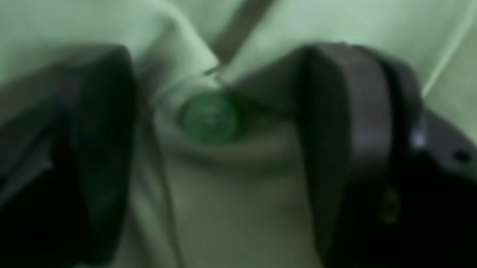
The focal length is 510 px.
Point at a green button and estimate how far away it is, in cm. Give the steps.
Pixel: (211, 111)
Opposite edges: (180, 118), (239, 118)
Size in the image = 239 - 180 = 59 px
True size ≈ 1.3 cm
Distance from the camera = focal length · true size / size in the image = 510 · 1.3 / 59 = 11.2 cm
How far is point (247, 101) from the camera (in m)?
0.11
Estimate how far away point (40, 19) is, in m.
0.11
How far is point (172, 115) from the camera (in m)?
0.11
